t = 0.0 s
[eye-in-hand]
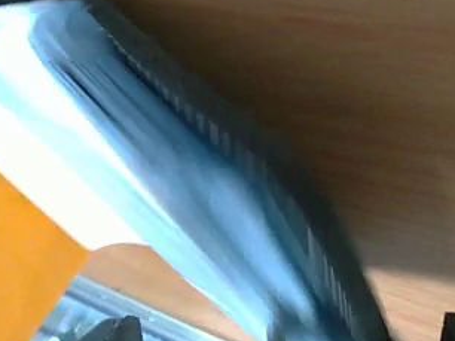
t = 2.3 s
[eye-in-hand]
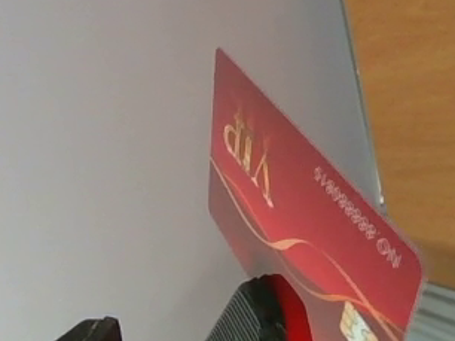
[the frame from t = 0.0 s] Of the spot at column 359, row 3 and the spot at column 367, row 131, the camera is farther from the spot at column 367, row 131.
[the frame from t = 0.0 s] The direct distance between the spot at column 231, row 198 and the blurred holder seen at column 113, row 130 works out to 2.3 centimeters.
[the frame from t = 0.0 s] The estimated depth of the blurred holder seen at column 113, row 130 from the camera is 9.8 centimeters.
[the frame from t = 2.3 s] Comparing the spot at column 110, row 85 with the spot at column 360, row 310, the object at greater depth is the spot at column 110, row 85.
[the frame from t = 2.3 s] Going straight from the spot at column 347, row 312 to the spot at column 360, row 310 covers 0.5 centimeters.
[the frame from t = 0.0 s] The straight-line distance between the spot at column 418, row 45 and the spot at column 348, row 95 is 2.0 centimeters.
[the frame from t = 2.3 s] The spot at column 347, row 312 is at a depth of 11.2 centimeters.
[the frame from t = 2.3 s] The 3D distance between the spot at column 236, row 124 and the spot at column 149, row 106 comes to 59.6 centimeters.
